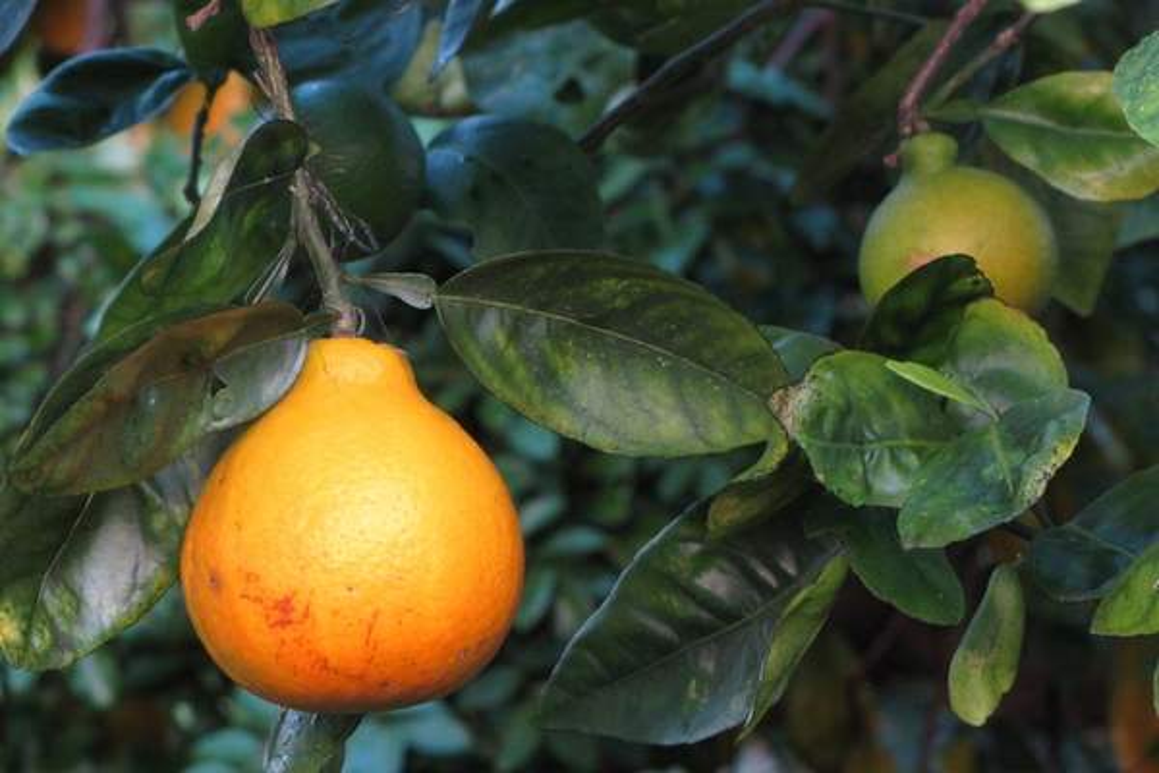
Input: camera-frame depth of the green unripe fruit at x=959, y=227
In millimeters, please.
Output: Approximately 791 millimeters.
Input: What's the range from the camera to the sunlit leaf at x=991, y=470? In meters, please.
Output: Roughly 0.676 meters.
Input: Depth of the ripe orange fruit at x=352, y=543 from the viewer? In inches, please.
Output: It's 25.5 inches away.
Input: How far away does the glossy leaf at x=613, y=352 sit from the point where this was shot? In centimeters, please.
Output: 70.1 centimeters or so.
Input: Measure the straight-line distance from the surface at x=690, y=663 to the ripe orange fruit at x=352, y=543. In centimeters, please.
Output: Straight line: 16.1 centimeters.
